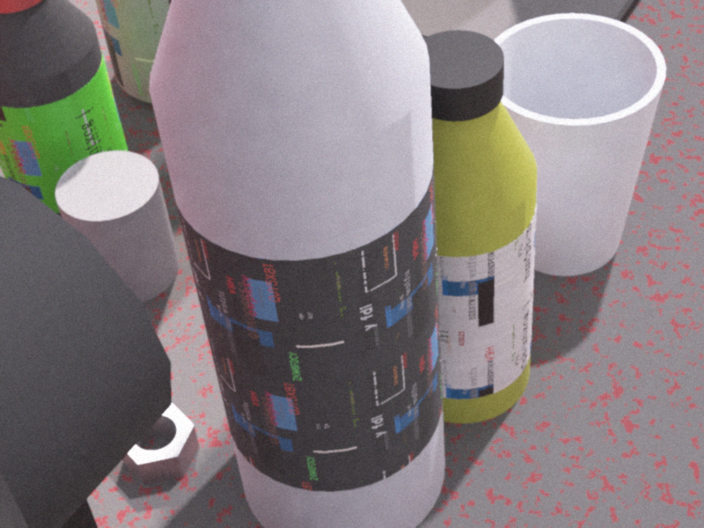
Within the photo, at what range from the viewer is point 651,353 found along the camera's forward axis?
1.660 feet

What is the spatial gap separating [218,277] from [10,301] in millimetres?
131

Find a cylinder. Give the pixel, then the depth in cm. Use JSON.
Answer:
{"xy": [122, 217], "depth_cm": 51.2}

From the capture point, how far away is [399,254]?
36.0 cm

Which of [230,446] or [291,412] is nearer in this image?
[291,412]

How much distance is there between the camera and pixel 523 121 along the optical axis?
475 millimetres

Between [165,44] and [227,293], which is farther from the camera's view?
[227,293]

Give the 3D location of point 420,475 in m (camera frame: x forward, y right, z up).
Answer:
(0.440, 0.023, -0.073)

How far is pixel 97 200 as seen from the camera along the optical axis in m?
0.519

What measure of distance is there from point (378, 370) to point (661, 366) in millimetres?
161

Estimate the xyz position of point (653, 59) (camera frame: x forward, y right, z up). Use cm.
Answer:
(49.2, 11.6, 7.9)

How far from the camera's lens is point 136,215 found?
0.515m

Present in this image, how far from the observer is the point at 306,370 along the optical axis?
14.92 inches

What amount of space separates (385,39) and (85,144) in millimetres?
257

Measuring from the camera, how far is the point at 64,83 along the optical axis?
523 millimetres

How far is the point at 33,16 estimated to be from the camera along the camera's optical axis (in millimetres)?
512

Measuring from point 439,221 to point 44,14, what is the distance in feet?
0.663

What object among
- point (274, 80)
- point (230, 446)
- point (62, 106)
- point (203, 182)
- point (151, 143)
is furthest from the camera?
point (151, 143)

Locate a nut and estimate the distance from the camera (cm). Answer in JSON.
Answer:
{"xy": [169, 456], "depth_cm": 47.2}
